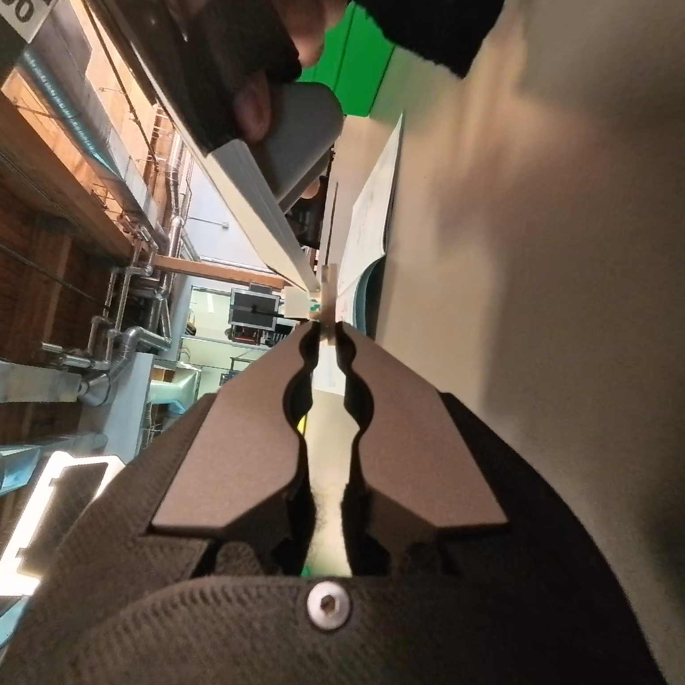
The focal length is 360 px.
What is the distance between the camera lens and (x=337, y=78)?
0.436m

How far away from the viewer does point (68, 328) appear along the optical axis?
4259mm

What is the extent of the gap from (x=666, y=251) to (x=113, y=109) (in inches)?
220.38

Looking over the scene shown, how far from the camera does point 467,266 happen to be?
169mm

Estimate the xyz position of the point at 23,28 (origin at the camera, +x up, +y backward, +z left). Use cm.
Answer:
(12.8, -15.0, 13.1)

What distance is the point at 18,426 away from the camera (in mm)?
3478

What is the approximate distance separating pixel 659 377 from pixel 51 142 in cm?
471.7

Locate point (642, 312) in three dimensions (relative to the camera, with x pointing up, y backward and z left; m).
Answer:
(0.007, -0.087, -0.070)

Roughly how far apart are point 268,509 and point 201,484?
0.59 inches

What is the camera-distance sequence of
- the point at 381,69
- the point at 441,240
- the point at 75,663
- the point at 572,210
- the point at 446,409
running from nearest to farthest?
the point at 75,663, the point at 446,409, the point at 572,210, the point at 441,240, the point at 381,69

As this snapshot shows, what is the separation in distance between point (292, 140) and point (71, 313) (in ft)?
17.306

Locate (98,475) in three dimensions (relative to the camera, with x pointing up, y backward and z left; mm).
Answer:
(-223, -570, 406)

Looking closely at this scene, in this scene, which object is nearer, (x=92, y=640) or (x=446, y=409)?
(x=92, y=640)

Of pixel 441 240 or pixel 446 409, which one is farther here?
pixel 441 240

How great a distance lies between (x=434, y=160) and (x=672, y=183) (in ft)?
0.549

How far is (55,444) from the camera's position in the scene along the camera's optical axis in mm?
3400

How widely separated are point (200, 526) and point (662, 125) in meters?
0.135

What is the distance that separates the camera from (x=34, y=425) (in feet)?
12.310

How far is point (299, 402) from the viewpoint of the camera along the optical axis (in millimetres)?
101

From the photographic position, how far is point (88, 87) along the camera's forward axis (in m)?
2.953

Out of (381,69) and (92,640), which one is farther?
(381,69)

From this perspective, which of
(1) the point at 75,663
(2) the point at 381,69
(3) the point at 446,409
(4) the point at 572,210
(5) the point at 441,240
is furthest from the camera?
(2) the point at 381,69

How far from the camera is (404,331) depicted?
23.4cm
